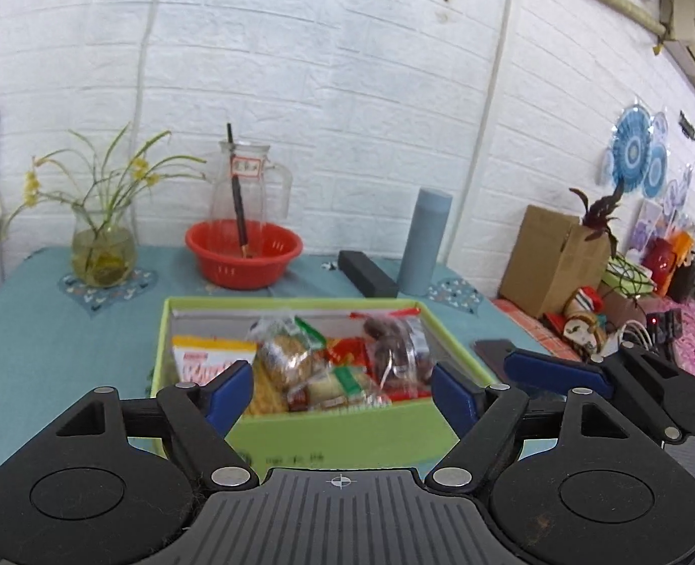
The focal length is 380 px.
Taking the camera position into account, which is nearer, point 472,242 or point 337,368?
point 337,368

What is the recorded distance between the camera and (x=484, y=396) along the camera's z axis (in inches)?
4.22

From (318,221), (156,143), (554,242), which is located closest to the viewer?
(156,143)

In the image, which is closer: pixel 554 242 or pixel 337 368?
pixel 337 368

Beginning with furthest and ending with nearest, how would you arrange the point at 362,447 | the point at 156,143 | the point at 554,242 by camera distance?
the point at 554,242, the point at 156,143, the point at 362,447

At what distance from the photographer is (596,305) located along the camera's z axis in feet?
2.672

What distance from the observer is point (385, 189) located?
727 mm

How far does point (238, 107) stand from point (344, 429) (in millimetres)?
533

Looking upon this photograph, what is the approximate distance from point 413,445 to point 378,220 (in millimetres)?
526

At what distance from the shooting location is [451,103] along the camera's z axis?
0.680 meters

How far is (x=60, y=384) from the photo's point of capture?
0.297 metres

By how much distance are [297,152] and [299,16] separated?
24.9cm

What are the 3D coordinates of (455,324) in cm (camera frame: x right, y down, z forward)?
(17.7, 6.9, 59.5)

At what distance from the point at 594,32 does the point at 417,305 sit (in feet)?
3.112

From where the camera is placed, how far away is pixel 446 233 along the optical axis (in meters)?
0.826

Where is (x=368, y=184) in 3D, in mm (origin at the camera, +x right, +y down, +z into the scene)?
(41, -189, 711)

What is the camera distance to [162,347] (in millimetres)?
272

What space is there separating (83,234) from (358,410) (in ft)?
1.508

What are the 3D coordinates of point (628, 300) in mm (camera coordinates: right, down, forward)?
(757, 52, 805)

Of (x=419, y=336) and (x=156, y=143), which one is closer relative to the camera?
(x=419, y=336)

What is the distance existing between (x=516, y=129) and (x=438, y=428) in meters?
0.728

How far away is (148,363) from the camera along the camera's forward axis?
14.51 inches

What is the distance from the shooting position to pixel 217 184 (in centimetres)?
53.4
